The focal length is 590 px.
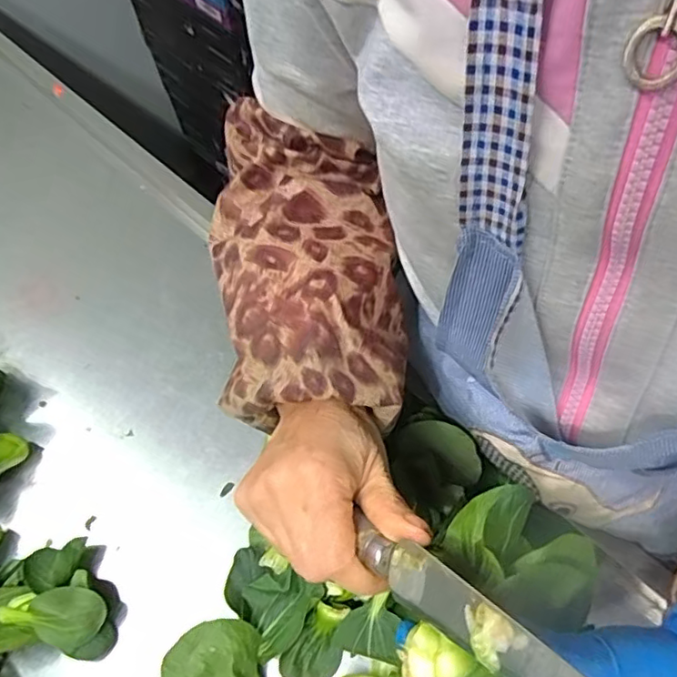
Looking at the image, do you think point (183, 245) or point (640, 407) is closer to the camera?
point (640, 407)

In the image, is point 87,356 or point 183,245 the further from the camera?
point 183,245

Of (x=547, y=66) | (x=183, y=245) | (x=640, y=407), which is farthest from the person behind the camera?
(x=183, y=245)

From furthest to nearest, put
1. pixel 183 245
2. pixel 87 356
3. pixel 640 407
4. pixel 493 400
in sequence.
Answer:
pixel 183 245, pixel 87 356, pixel 493 400, pixel 640 407

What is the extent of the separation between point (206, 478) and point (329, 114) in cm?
28.5

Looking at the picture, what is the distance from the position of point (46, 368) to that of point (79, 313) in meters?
0.062

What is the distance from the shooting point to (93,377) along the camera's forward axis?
0.542 meters

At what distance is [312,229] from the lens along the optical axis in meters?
0.364

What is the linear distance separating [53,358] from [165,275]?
5.14 inches

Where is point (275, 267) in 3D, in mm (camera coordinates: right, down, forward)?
(-35, -36, 344)

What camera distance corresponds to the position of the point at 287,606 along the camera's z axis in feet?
1.309

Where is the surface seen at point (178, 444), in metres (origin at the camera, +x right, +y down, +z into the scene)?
(-0.134, 0.093, 0.492)

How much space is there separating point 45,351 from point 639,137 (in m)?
0.532

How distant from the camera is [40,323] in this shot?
1.910ft

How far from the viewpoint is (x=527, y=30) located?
0.181m

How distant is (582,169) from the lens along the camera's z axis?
191mm

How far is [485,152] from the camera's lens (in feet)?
0.696

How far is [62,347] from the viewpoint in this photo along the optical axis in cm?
56.2

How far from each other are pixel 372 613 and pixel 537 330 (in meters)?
0.228

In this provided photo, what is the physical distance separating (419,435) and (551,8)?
271mm

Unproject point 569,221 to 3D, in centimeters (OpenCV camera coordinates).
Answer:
(7.8, -3.7, 20.6)

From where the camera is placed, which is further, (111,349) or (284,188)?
(111,349)

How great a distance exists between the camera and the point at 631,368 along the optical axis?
0.747ft
